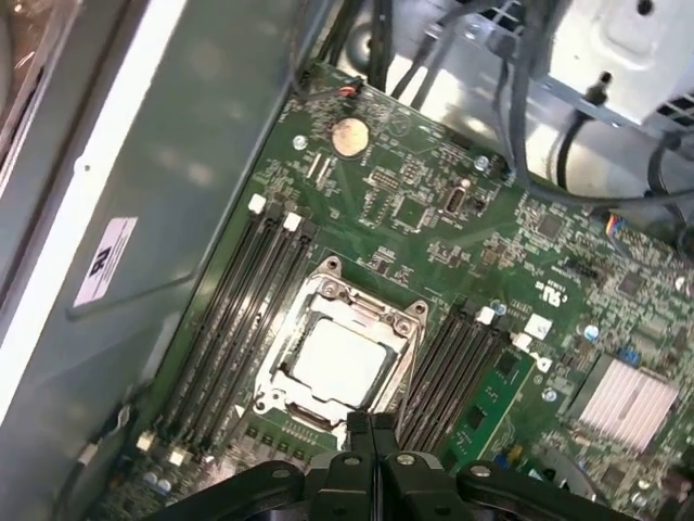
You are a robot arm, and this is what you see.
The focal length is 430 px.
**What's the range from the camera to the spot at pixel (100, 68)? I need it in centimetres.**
8.9

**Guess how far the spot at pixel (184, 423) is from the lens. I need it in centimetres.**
25.1

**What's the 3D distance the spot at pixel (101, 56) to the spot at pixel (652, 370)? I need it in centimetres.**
29.9

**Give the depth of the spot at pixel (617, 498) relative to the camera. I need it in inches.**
10.2

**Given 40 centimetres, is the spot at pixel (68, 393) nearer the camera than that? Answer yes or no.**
Yes

